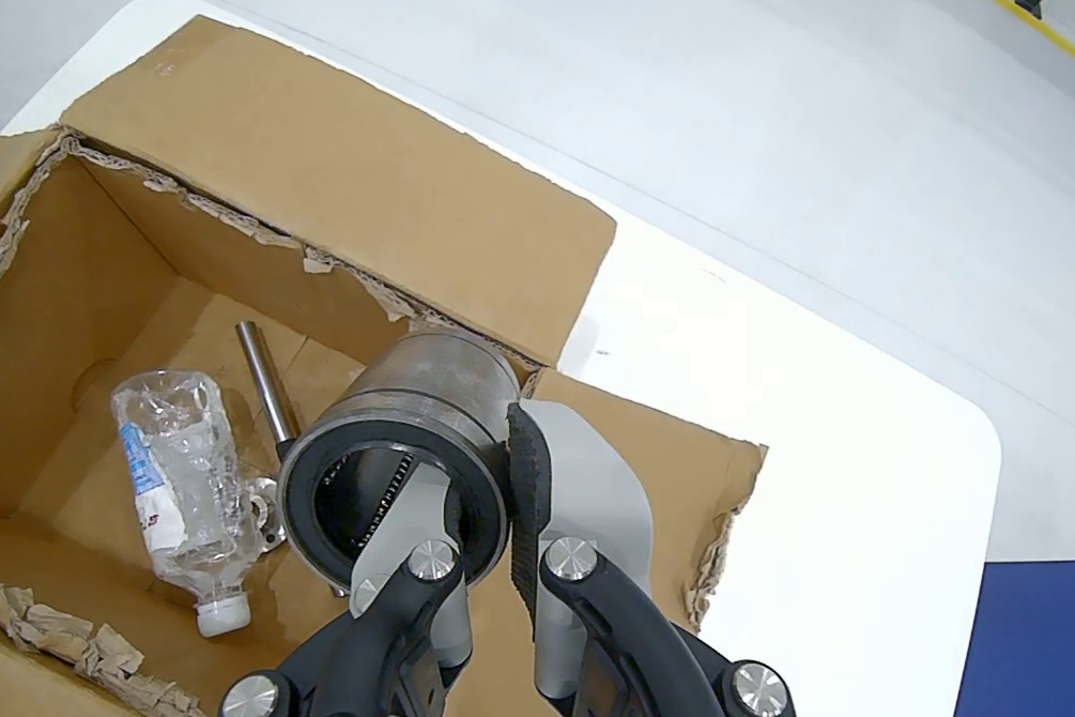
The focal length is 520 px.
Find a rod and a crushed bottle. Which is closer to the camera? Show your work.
Rod: pixel (261, 374), depth ≈ 39.2 cm
Crushed bottle: pixel (174, 470), depth ≈ 33.4 cm
Comparison: 33.4 < 39.2
Closer: crushed bottle
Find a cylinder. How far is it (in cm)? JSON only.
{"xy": [425, 408], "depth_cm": 11.4}
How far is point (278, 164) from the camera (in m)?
0.28
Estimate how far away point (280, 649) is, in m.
0.36
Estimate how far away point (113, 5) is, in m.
1.17
